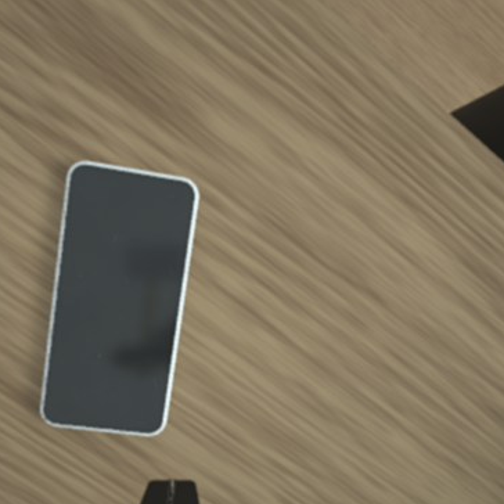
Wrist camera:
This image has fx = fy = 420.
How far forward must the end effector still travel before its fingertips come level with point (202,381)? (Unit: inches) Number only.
4.7
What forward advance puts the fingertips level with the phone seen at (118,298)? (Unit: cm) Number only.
12.0
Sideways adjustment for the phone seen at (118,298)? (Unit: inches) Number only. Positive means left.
+1.5
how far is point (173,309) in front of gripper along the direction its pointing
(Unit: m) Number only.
0.121
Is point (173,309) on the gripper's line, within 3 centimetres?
yes
